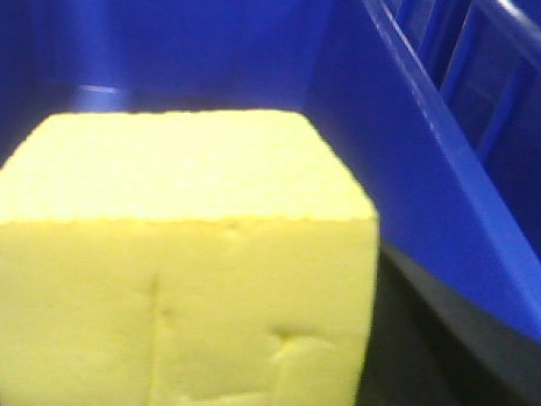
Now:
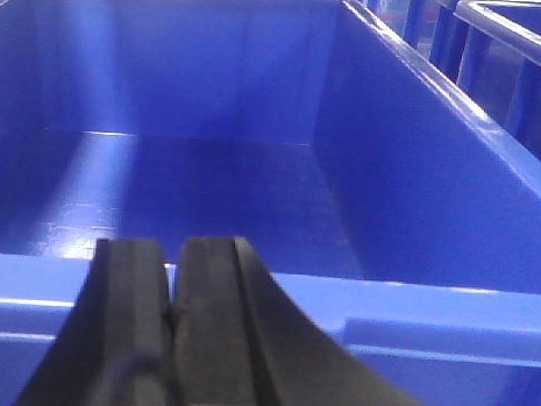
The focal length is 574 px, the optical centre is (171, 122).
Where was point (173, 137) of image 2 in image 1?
[166, 94]
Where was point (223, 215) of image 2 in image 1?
hidden
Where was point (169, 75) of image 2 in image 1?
[163, 33]
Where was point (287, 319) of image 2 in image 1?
on the gripper
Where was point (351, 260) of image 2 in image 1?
hidden
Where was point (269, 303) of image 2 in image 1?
on the gripper
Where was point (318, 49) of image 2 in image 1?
[316, 13]
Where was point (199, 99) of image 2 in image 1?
[193, 58]
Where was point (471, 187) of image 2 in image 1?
[445, 224]
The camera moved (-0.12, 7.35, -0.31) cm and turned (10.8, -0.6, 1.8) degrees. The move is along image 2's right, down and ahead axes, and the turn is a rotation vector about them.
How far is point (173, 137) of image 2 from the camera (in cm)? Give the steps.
Match in image 1: (166, 94)
Lens distortion: small
Without the rotation = (166, 94) rotated by (-10.8, 0.6, -1.8) degrees = (173, 203)
Shift in y = 203 - 137 = 66 px
Pixels from centre = 203 - 122 = 81 px
Depth = (focal length * move down - pixels from centre * move ahead) / shift = (574 * 7.35 - 81 * (-0.31)) / 66 = (4218.9 - (-25.11)) / 66 = 4244.01 / 66 = 64.3 cm
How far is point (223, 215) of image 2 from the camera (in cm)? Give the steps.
Match in image 1: hidden, so can't triangulate
Depth ~ 50.6 cm
